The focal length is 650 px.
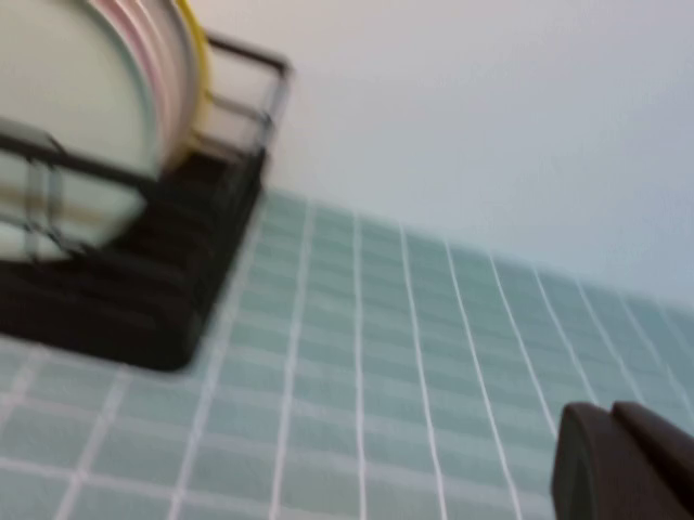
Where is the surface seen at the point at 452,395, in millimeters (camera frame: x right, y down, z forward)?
(85, 95, 487)

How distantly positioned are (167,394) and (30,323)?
8.9 centimetres

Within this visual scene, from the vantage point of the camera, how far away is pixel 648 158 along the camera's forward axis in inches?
24.01

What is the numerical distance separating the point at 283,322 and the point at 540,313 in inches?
10.42

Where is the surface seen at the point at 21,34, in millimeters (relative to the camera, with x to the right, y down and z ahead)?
(-164, -121, 341)

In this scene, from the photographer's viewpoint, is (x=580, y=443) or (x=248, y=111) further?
(x=248, y=111)

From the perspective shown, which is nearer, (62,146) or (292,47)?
(62,146)

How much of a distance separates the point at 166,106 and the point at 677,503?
377 millimetres

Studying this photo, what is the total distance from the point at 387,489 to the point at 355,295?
18.9 centimetres

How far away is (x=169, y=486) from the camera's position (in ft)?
1.15

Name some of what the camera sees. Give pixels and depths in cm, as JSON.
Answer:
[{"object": "rack", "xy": [120, 304], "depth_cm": 39.8}]

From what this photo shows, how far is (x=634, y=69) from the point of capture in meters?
0.56

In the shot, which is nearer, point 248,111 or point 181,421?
point 181,421

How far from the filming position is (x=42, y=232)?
376 mm

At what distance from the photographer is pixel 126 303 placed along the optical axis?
39.9 cm

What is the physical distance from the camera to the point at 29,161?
35.2cm

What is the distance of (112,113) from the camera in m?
0.37

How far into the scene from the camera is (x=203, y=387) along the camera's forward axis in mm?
415
